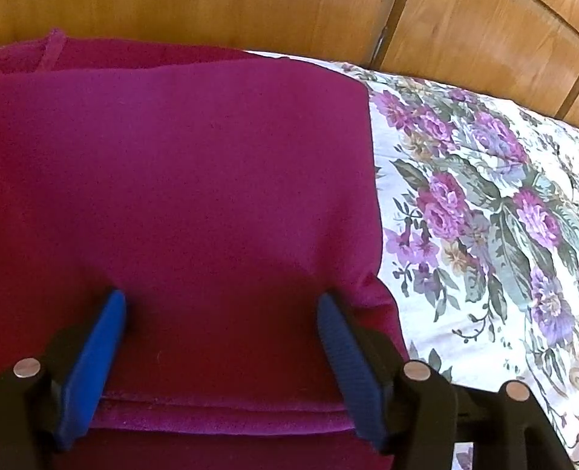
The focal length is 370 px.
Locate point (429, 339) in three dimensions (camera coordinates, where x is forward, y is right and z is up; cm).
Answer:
(15.0, 6.2, -4.5)

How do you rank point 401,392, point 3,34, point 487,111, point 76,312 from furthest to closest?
point 487,111
point 3,34
point 76,312
point 401,392

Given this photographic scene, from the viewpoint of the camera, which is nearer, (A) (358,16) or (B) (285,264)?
(B) (285,264)

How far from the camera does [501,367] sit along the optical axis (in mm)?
153

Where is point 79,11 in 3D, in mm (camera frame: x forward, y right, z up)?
(236, -169, 189)

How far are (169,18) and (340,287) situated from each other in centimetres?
27.3

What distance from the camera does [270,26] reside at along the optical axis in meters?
0.30

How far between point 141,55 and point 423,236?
0.18 metres

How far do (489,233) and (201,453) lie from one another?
0.650 feet

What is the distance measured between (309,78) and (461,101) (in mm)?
224

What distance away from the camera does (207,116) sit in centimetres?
13.1

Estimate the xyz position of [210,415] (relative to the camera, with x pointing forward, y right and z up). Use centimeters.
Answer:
(9.3, -1.9, -5.0)

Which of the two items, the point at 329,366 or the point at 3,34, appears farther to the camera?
the point at 3,34

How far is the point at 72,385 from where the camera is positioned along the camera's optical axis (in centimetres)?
6.2

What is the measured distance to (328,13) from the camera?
30.0 centimetres

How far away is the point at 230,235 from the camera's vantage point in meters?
0.12

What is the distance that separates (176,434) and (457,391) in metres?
0.07

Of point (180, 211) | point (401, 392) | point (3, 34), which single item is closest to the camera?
point (401, 392)

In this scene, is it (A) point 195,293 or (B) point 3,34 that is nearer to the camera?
(A) point 195,293

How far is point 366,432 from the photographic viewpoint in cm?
7.2

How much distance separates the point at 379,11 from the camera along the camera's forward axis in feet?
1.01

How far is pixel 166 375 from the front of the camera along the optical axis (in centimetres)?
9.5

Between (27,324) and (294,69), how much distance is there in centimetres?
14.8
